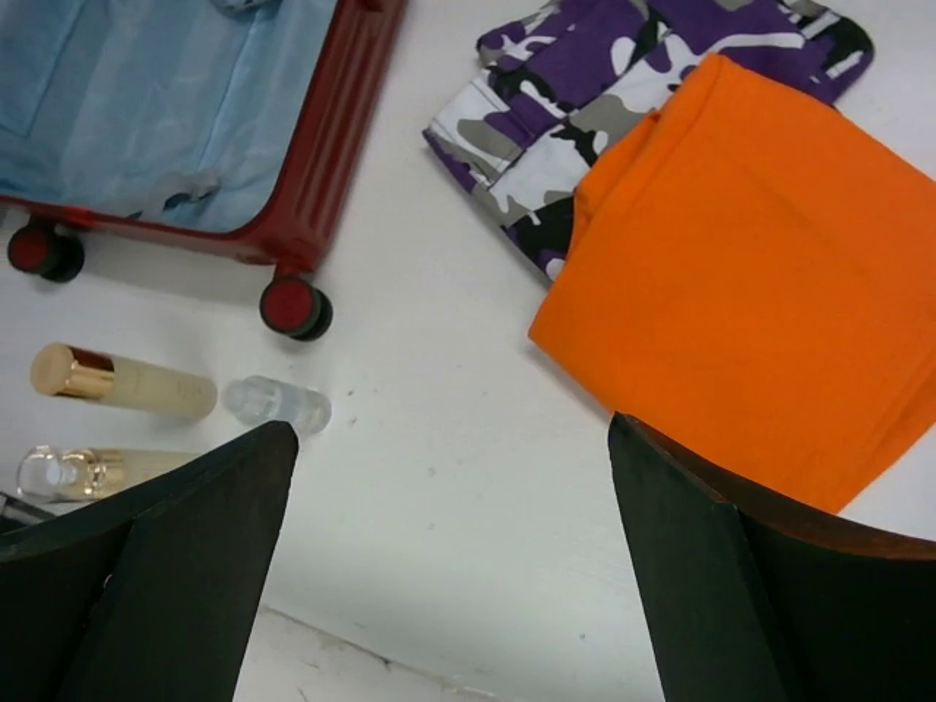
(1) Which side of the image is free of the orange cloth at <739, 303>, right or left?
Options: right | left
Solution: left
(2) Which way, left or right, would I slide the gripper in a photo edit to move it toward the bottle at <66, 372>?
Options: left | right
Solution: left
